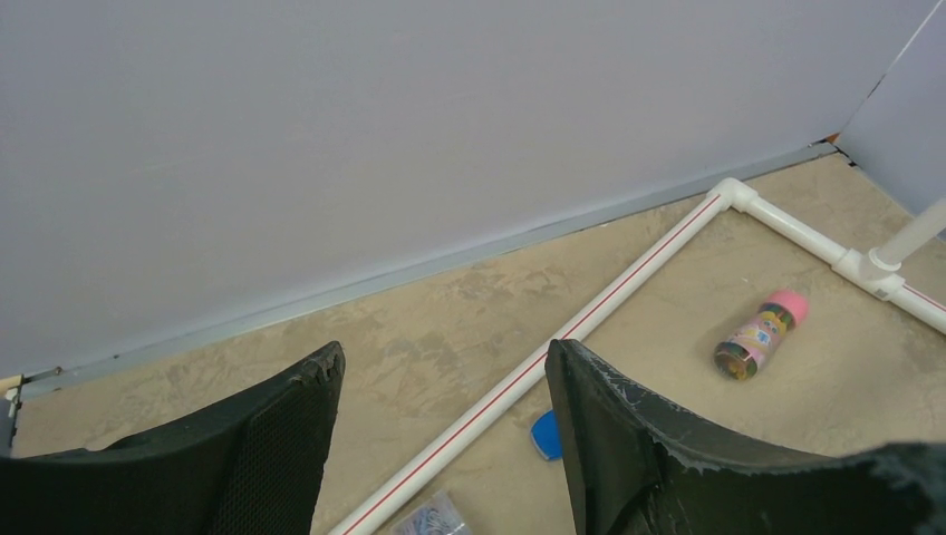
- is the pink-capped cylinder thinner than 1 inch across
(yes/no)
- no
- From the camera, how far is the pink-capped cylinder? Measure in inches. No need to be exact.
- 20 inches
